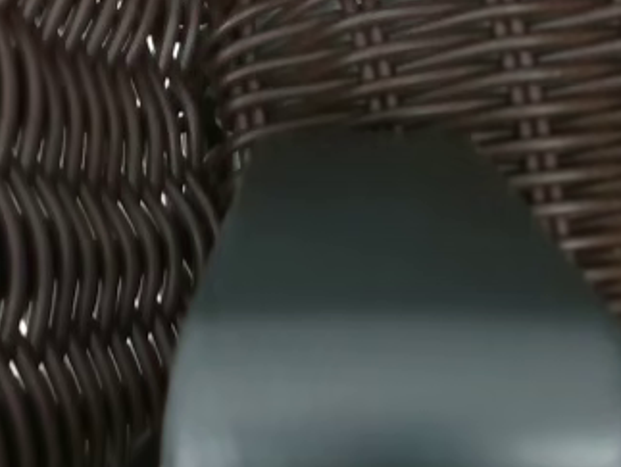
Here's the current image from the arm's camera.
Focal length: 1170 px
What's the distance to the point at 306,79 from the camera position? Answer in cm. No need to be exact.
I'd estimate 20 centimetres.
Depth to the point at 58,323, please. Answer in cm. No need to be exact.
16 centimetres from the camera.
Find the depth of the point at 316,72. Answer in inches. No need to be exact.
8 inches.
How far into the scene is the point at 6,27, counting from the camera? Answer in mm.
It's roughly 158 millimetres from the lens.
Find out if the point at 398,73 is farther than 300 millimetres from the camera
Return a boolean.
false
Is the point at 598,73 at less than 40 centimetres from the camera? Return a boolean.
true
